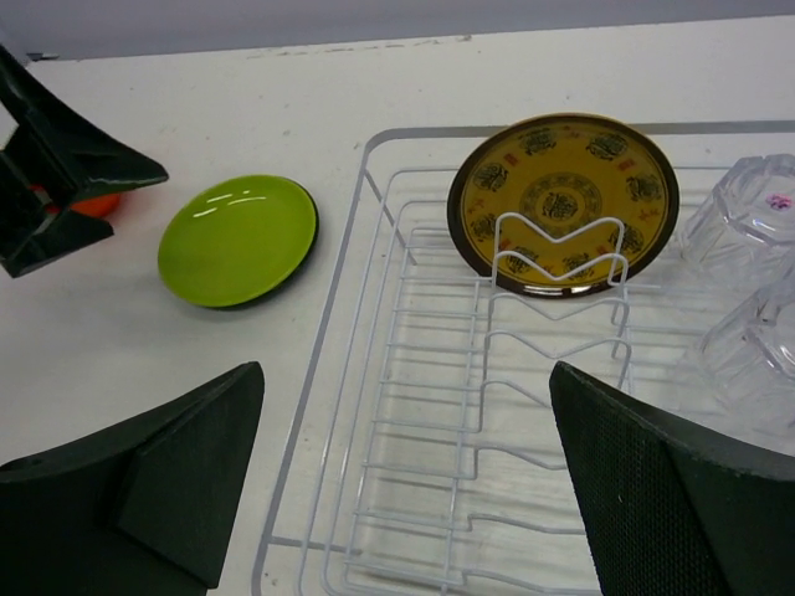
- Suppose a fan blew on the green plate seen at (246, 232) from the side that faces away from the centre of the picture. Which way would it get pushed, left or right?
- right
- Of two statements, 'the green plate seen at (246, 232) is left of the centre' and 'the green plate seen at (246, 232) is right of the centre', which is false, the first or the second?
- the second
